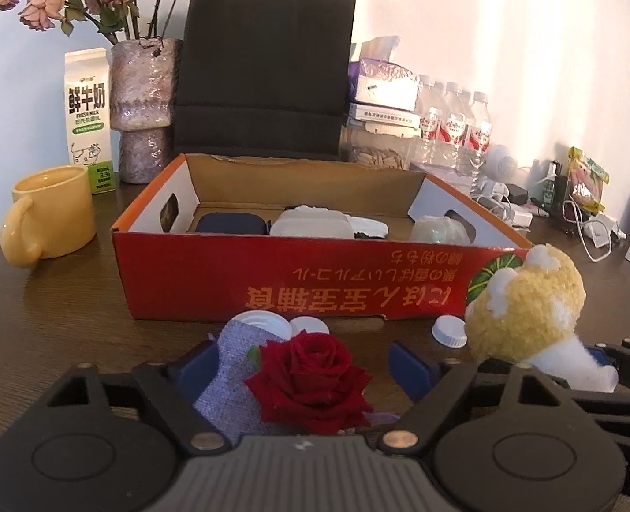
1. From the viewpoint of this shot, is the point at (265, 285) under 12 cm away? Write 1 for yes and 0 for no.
0
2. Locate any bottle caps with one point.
(448, 330)
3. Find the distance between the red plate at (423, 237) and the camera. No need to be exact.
I don't see the red plate anywhere in the frame.
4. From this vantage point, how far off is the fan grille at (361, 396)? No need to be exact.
There isn't a fan grille in this view.
